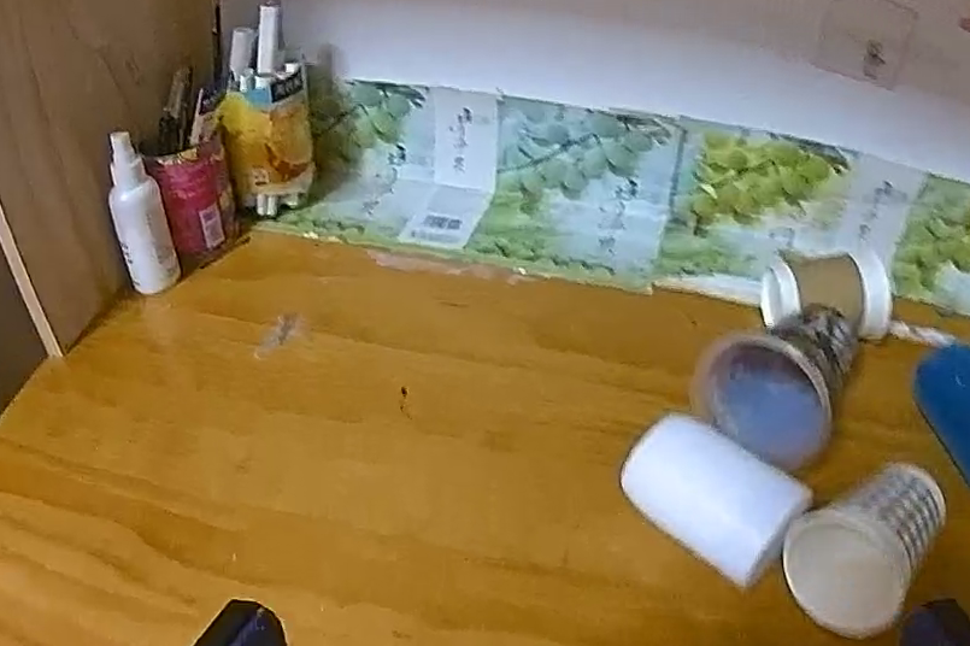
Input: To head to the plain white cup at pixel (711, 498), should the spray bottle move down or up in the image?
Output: down
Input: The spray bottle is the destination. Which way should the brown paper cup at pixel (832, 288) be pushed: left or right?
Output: left
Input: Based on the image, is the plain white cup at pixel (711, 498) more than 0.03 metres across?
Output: Yes.
